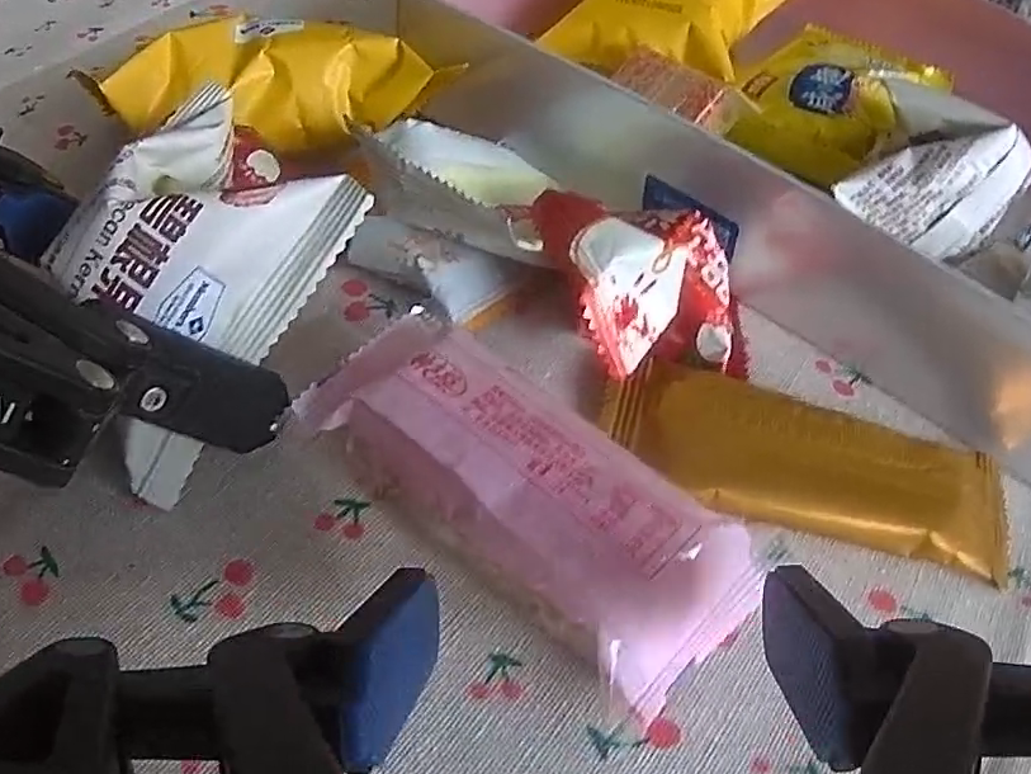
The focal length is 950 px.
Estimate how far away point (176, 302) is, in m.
0.173
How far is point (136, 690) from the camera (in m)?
0.082
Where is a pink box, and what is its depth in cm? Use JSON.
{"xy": [1005, 383], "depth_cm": 22.4}
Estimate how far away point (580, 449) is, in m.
0.178
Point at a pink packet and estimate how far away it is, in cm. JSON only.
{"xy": [582, 533], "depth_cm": 16.9}
